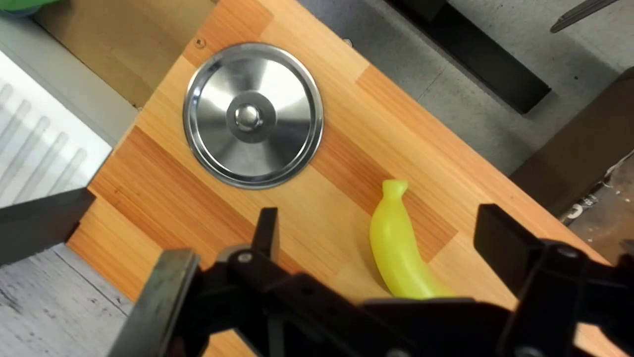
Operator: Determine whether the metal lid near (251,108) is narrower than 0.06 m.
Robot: no
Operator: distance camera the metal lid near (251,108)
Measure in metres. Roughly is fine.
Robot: about 0.25 m
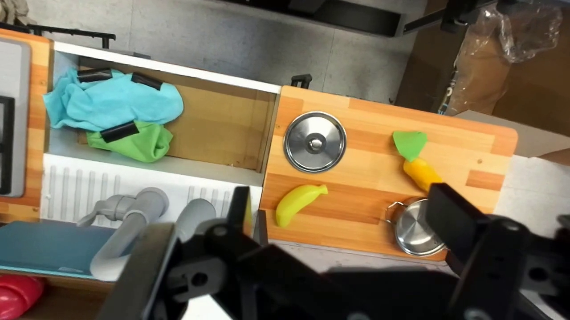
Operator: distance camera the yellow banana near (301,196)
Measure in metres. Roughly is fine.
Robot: about 0.50 m
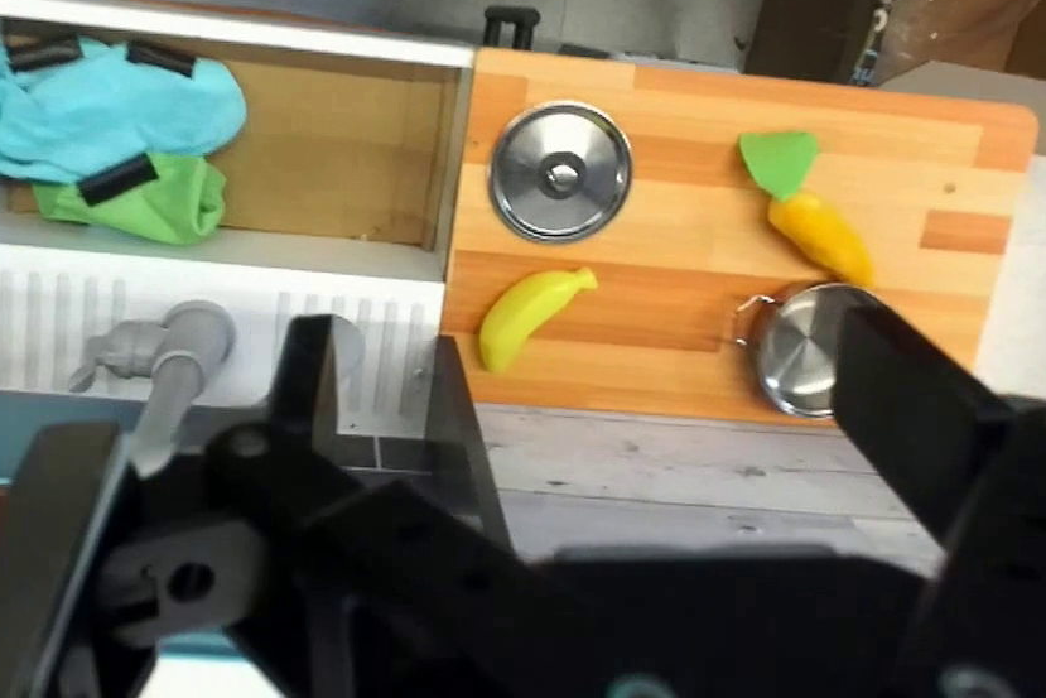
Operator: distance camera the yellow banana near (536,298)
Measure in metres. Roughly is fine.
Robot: about 0.63 m
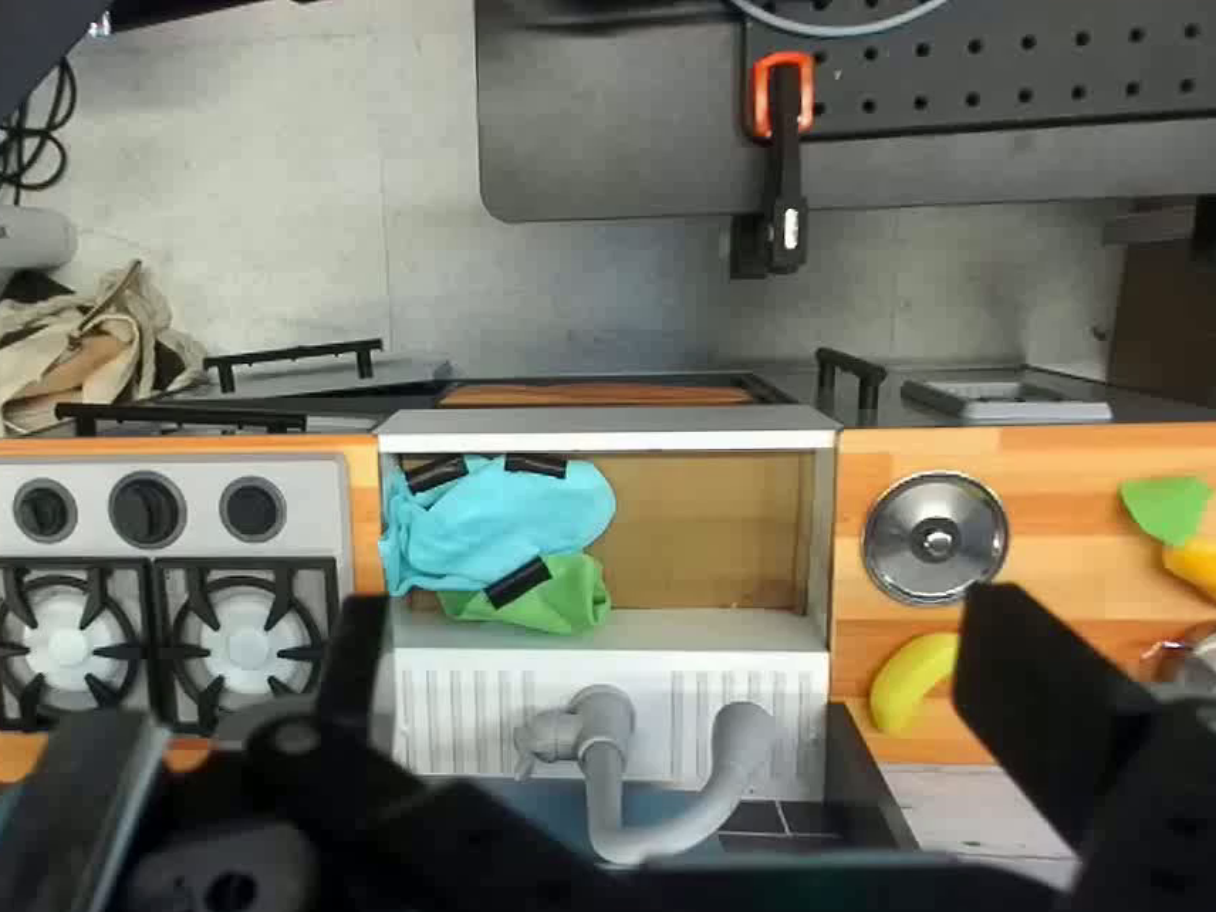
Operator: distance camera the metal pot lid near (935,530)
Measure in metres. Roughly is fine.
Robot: about 0.73 m
